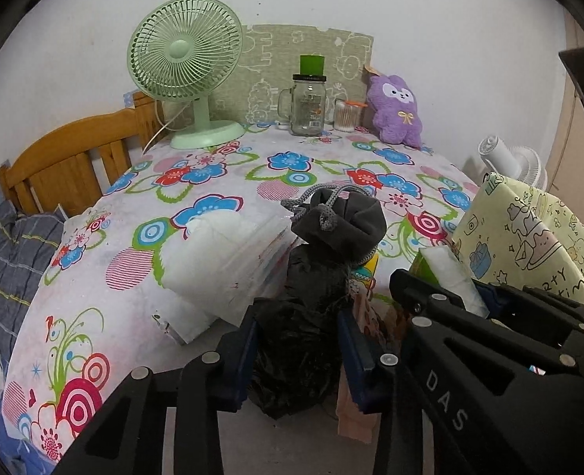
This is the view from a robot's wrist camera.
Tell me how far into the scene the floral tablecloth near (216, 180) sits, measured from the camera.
33.2 cm.
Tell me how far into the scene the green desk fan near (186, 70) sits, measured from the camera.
31.6 cm.
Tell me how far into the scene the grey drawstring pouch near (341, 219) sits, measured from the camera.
13.8 cm.
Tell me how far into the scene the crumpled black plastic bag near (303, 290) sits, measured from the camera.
12.6 cm.
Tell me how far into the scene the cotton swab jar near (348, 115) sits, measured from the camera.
53.4 cm.
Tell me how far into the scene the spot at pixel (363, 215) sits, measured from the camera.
13.5 cm.
